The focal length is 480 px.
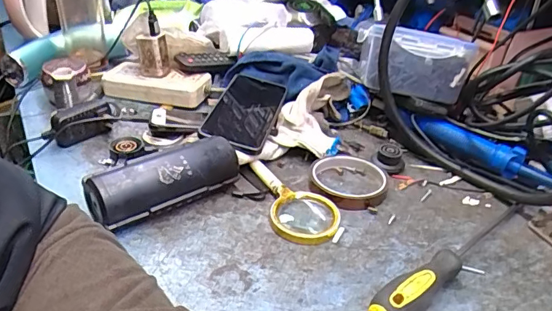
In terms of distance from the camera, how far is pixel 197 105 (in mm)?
685

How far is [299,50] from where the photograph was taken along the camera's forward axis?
29.38 inches

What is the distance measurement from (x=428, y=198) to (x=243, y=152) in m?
0.214

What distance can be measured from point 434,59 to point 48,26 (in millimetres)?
645

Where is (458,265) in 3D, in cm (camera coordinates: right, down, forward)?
(15.9, 9.6, 41.5)

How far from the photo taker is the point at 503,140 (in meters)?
0.575

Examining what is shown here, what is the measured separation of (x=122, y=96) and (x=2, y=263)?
461mm

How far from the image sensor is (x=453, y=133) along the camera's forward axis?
0.584 meters

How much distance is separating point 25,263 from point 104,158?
0.966ft

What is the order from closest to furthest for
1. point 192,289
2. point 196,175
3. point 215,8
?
point 192,289 < point 196,175 < point 215,8

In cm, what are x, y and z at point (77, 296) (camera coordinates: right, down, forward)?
(-11.5, 8.2, 27.6)

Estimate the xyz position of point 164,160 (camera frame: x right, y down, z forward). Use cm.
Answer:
(-11.2, 0.5, 47.6)

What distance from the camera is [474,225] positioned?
494 mm

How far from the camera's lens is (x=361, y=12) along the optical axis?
952mm

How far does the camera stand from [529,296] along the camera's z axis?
0.413 meters

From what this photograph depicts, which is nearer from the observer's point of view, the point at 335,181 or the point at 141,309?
the point at 141,309

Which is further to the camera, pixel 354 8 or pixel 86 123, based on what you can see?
pixel 354 8

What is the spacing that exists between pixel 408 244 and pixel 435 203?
0.271ft

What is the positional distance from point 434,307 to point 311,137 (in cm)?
25.3

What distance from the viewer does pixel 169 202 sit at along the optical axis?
0.464 m

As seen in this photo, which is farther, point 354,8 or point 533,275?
point 354,8

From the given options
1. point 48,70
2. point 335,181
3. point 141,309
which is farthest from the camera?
point 48,70

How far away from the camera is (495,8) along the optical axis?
1.879ft
